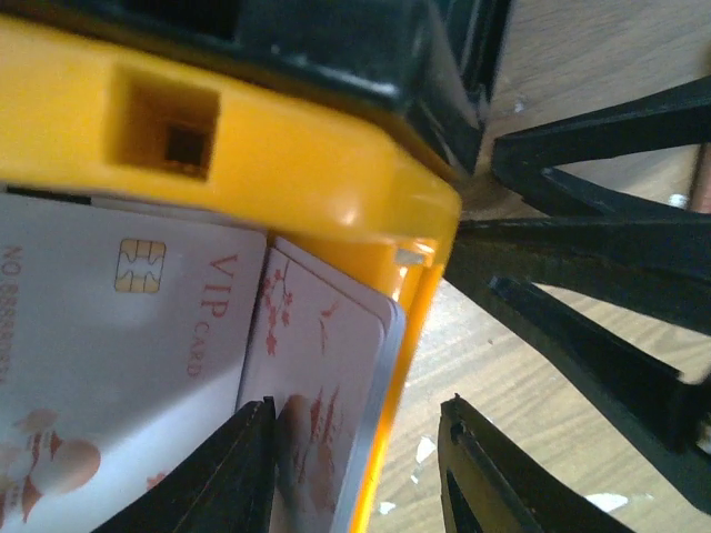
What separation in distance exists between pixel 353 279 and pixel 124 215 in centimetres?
4.7

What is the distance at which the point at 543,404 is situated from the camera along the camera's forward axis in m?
0.17

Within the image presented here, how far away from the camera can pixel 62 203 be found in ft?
0.26

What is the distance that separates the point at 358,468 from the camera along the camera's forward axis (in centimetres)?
7.1

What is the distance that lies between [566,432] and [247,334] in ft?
0.46

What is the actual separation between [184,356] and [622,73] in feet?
0.50

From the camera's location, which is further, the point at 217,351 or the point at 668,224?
the point at 217,351

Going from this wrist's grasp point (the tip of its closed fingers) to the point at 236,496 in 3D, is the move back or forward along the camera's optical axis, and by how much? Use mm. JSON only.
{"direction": "back", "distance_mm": 27}

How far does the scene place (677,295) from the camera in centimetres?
6.5

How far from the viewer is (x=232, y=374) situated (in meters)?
0.11

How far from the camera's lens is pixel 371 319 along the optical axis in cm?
6.9

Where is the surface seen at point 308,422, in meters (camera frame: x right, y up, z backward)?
(-0.009, -0.029, -0.082)

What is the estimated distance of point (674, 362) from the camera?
18.5cm

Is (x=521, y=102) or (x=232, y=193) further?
(x=521, y=102)

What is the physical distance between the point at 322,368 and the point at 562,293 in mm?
108

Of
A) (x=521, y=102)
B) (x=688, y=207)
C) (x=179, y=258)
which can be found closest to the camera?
(x=179, y=258)

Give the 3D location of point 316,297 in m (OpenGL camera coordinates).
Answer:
(-0.007, -0.005, -0.084)

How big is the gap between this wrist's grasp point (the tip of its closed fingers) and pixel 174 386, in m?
0.04

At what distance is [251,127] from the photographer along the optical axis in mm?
33

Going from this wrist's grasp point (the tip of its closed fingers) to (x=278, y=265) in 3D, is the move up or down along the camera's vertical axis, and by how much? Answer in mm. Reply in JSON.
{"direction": "up", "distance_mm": 35}

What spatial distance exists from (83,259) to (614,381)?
11.1cm

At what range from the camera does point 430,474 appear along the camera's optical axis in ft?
0.51

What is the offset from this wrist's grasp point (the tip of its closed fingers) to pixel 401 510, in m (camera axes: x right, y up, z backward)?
(0.016, -0.052, -0.060)

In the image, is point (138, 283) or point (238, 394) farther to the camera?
point (238, 394)

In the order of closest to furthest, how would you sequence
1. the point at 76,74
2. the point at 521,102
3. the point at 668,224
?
1. the point at 76,74
2. the point at 668,224
3. the point at 521,102

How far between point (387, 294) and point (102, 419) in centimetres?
6.8

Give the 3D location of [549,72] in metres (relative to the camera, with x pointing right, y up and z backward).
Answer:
(0.058, 0.059, -0.129)
